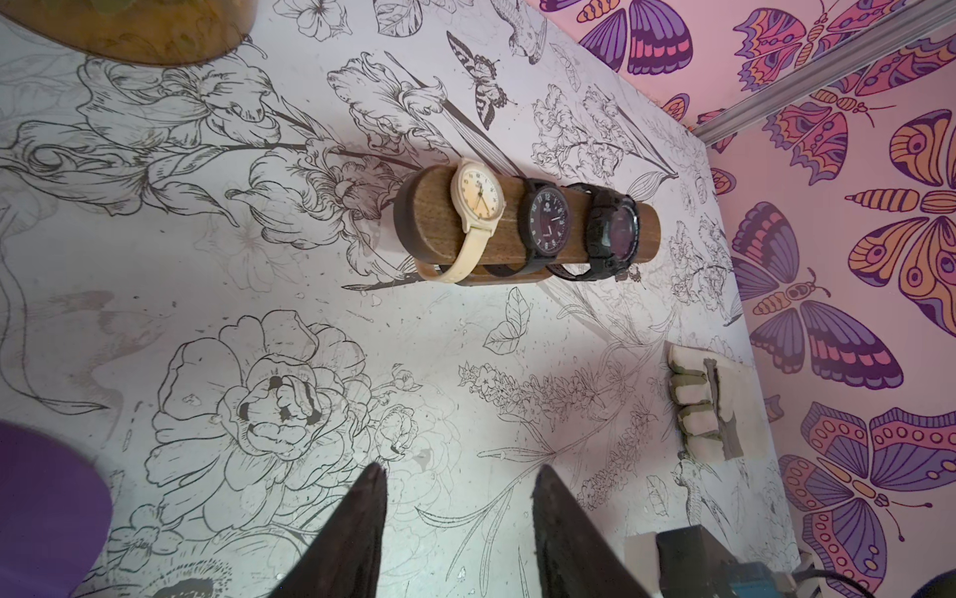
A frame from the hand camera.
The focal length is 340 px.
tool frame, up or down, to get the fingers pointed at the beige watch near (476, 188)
up
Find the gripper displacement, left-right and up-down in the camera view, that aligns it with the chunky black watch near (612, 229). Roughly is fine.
right: 10 cm; up: 2 cm
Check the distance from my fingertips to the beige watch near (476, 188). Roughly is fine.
13 cm
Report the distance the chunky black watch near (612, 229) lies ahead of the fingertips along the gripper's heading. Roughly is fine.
16 cm
